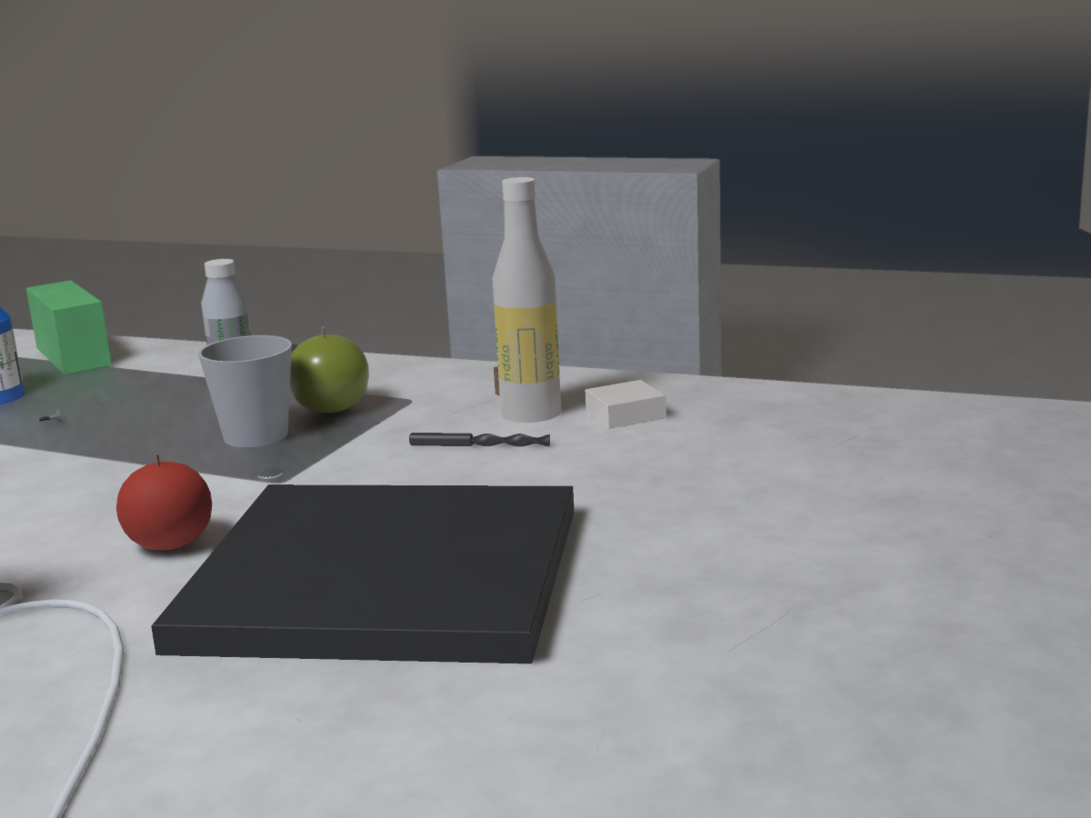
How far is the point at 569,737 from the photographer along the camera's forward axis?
82.2cm

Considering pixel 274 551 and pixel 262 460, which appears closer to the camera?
pixel 274 551

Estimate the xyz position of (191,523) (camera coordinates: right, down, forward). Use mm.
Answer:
(-276, 90, 1082)

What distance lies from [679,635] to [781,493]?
0.258m

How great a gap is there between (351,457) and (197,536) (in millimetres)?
210

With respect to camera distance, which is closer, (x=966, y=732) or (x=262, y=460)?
(x=966, y=732)

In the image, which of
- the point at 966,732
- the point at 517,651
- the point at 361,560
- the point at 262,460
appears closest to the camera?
the point at 966,732

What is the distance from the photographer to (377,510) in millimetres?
1100

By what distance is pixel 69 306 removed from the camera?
155.5 centimetres

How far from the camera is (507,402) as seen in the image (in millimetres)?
1349

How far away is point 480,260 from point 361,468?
92.03 inches

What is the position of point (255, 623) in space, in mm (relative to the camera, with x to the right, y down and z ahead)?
(-194, 143, 928)

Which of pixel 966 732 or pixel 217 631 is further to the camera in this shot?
pixel 217 631

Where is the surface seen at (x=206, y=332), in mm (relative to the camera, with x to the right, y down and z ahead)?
(-358, -81, 1466)

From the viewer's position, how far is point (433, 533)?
105.1cm

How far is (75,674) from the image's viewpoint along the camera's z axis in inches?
36.30

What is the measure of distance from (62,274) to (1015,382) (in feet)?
13.689

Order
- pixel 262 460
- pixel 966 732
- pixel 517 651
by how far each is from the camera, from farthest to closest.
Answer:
pixel 262 460 > pixel 517 651 > pixel 966 732

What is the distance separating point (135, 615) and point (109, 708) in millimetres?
136

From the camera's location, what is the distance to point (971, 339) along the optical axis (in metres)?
4.640

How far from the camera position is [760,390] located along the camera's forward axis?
4.606ft

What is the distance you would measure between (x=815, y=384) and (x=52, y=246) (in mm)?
6126

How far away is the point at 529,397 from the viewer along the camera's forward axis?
1.338 m
